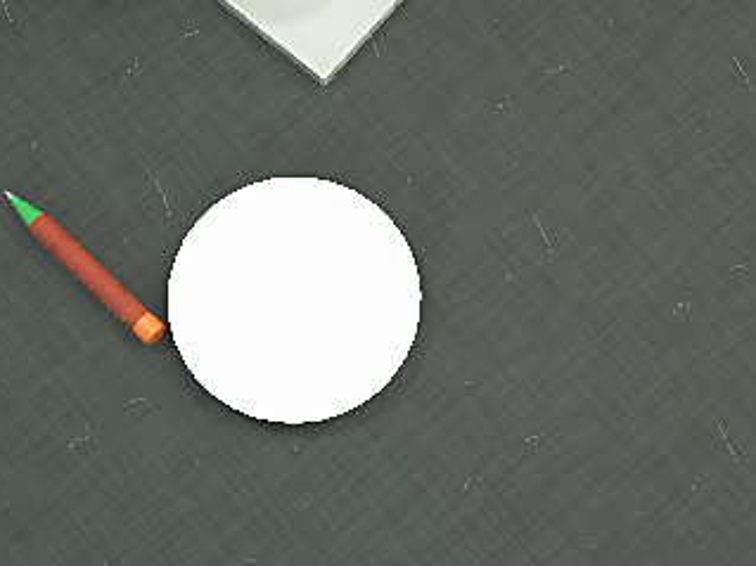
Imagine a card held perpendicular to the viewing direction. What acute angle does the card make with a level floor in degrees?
15
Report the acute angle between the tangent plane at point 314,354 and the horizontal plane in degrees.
1
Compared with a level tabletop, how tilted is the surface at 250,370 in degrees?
22
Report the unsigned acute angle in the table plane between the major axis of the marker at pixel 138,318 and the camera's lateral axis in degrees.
43
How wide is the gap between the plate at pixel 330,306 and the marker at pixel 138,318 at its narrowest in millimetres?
7
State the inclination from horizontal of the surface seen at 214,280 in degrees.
23
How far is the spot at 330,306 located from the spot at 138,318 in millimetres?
129
